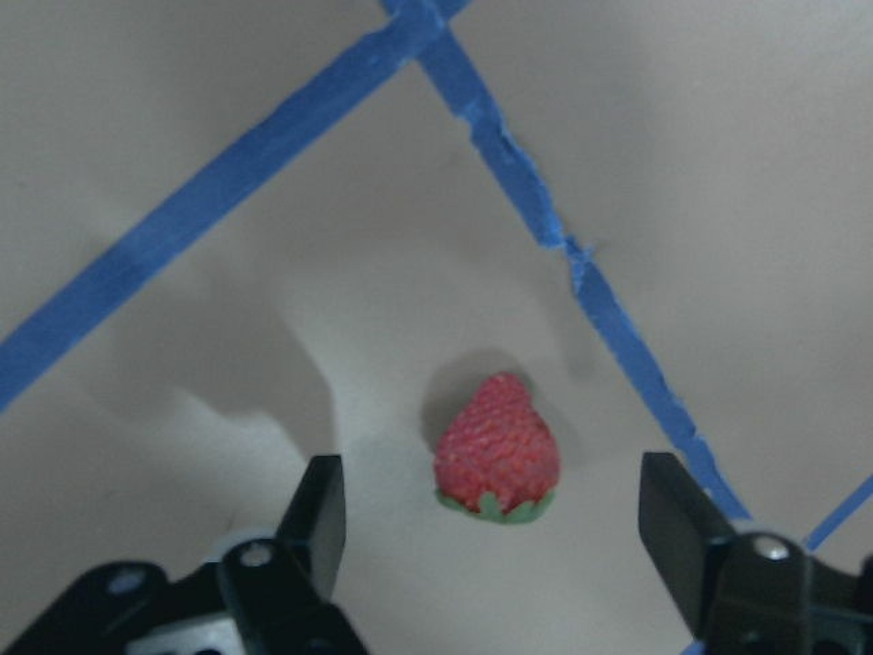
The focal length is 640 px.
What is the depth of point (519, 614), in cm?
20.3
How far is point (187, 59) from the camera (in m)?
0.12
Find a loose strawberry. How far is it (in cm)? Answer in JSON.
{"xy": [497, 445], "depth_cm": 14.9}
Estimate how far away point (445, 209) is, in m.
0.15
